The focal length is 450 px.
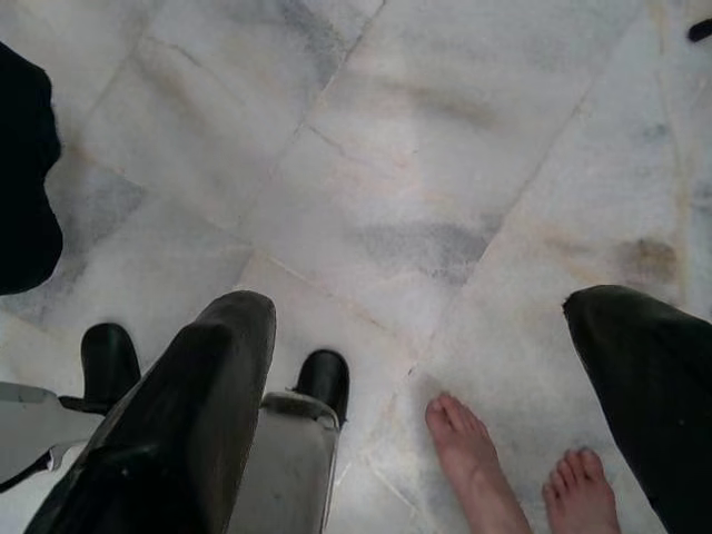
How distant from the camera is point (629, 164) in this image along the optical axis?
2.147 ft

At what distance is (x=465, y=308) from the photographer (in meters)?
0.647

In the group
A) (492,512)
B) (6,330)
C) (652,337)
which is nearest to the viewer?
(652,337)

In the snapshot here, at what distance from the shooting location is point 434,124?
0.647m

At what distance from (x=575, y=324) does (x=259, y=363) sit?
2.64 inches

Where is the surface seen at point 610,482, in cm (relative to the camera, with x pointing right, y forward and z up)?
(35.5, 62.7, -31.1)

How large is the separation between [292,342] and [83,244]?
1.082ft

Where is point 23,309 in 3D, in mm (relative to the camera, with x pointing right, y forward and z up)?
(-476, 638, -70)

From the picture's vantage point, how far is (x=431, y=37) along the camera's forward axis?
646 mm

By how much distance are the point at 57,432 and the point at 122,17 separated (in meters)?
0.559

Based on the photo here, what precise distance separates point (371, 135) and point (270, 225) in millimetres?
193

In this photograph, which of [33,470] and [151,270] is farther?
[151,270]

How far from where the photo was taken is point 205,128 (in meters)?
0.644

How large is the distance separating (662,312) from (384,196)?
57.9 centimetres

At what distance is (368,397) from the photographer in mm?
643

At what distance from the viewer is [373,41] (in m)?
0.645

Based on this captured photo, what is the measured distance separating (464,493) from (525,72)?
1.880 ft

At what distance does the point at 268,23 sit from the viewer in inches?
25.32

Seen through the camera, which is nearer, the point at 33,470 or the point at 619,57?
the point at 33,470

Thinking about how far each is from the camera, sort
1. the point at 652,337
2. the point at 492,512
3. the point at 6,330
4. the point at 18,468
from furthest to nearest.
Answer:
the point at 6,330 > the point at 492,512 > the point at 18,468 > the point at 652,337

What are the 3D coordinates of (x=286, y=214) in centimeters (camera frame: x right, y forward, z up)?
(-10.1, 64.2, 6.6)

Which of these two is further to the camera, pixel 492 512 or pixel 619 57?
pixel 619 57

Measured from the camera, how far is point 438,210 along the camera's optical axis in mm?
645
